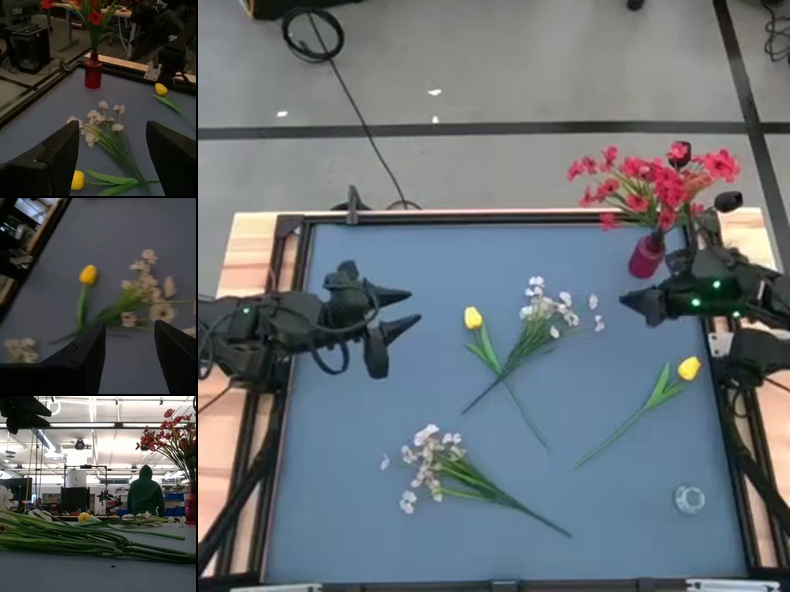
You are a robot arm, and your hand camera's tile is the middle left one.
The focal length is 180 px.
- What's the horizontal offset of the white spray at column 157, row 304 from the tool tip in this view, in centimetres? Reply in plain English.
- The horizontal offset in the image from the tool tip to the white spray at column 157, row 304 is 5.5 cm to the right.
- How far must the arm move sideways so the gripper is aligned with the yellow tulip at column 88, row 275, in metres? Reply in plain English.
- Seen from the wrist camera, the yellow tulip at column 88, row 275 is offset from the fingertips by 0.069 m to the left.
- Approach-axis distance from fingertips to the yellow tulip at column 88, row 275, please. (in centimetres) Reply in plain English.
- The approach depth from the fingertips to the yellow tulip at column 88, row 275 is about 28.7 cm.
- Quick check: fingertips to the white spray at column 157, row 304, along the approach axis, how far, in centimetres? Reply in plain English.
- The gripper's remaining advance to be level with the white spray at column 157, row 304 is 15.7 cm.
